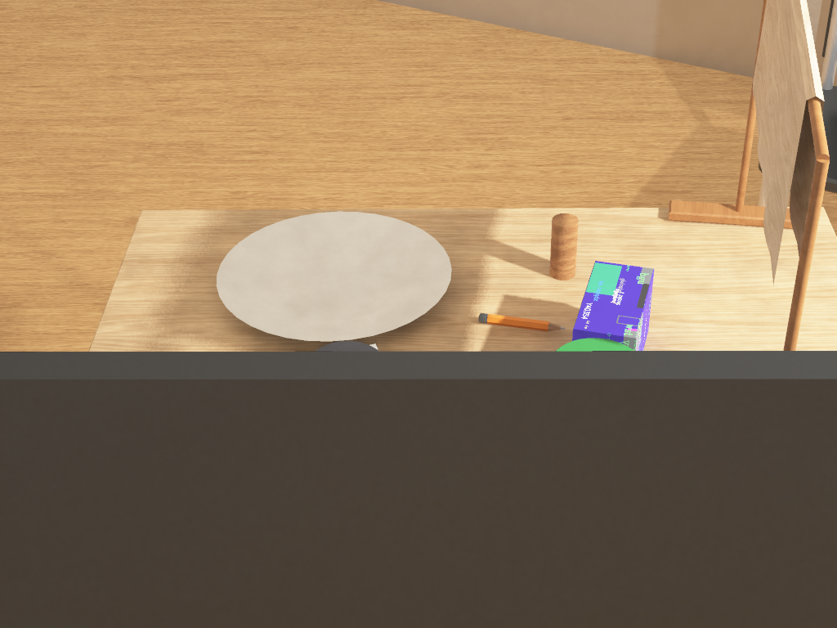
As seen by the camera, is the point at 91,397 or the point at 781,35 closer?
the point at 91,397

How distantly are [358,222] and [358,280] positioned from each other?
10.7cm

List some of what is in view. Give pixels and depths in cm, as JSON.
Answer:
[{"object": "plate", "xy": [333, 276], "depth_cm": 147.1}, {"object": "pencil", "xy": [517, 322], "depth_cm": 138.9}]

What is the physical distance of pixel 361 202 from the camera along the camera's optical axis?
11.341ft

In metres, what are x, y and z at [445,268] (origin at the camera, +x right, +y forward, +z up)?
(0.030, 1.457, 0.050)

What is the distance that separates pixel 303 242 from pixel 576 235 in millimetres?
314

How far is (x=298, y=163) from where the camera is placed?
363.2 cm

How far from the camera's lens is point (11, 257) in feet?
10.728

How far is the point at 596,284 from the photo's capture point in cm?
131.8

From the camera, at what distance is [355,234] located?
5.029 feet

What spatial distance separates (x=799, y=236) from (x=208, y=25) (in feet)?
11.829

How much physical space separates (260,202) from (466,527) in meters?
2.905

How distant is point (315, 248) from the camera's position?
4.987 ft

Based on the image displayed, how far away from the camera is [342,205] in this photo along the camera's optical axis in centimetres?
344.5

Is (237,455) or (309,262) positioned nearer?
(237,455)

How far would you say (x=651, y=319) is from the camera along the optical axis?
1.403 metres

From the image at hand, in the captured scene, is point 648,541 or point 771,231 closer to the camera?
point 648,541

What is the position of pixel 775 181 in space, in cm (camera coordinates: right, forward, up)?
(29.4, 109.9, 10.9)
